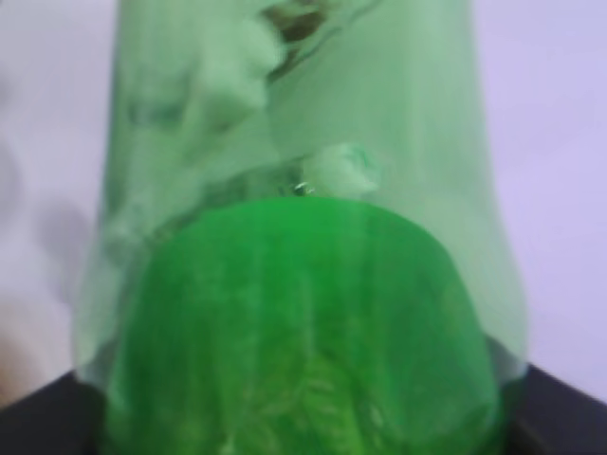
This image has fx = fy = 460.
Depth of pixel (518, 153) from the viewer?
roughly 0.377 m

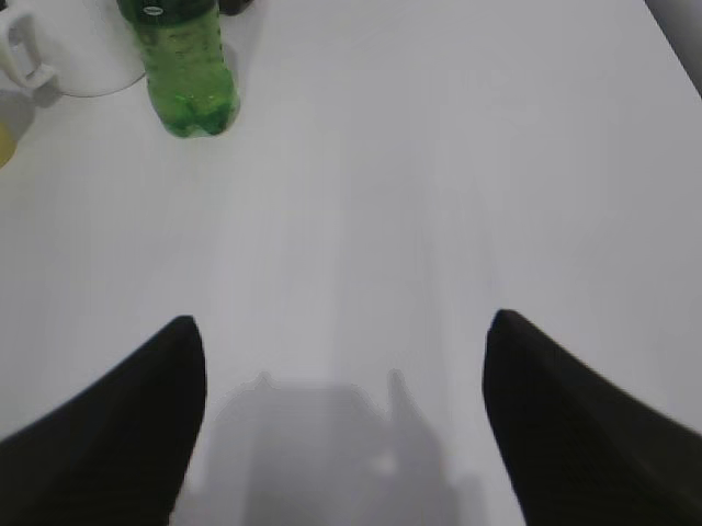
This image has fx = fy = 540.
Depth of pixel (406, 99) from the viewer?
roughly 0.385 m

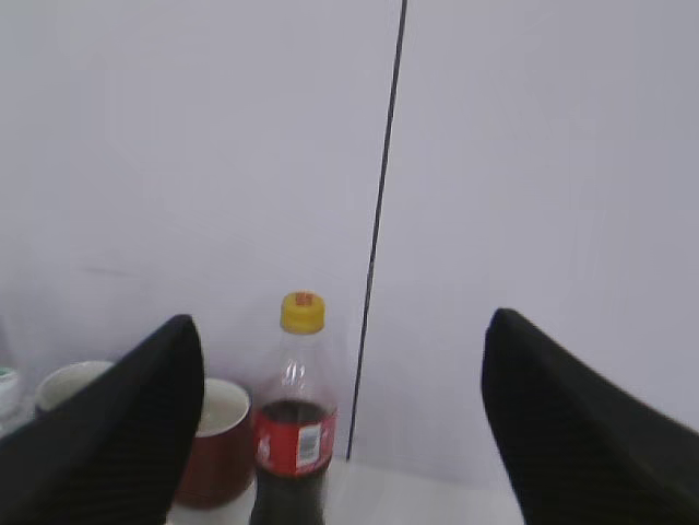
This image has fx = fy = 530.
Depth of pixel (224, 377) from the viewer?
roughly 0.540 m

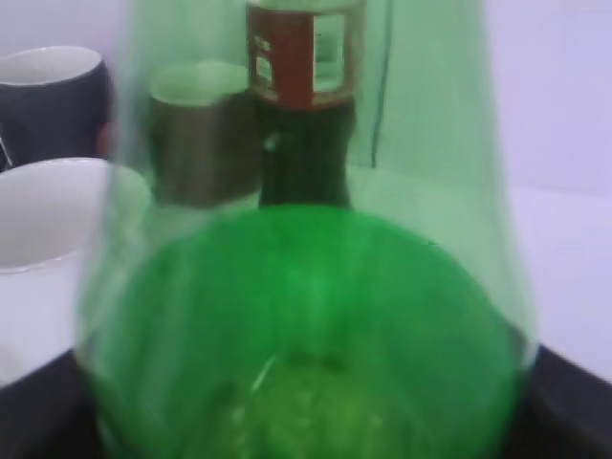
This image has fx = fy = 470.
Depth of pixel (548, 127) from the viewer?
roughly 0.337 m

